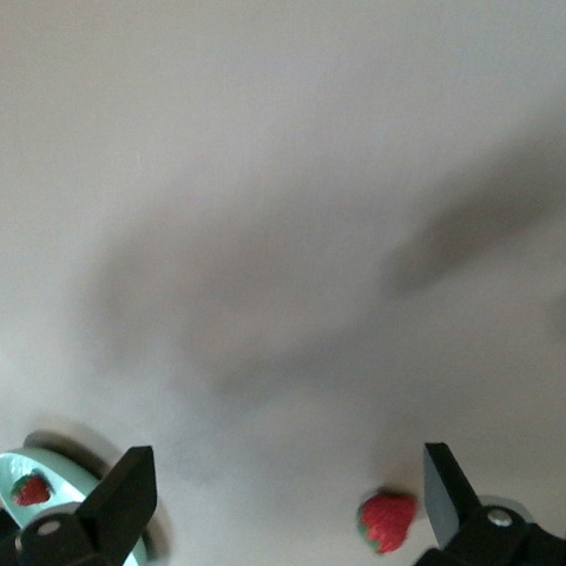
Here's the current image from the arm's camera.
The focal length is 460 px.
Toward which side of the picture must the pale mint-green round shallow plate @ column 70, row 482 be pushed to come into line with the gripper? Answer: right
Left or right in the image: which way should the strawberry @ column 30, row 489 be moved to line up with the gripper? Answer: right
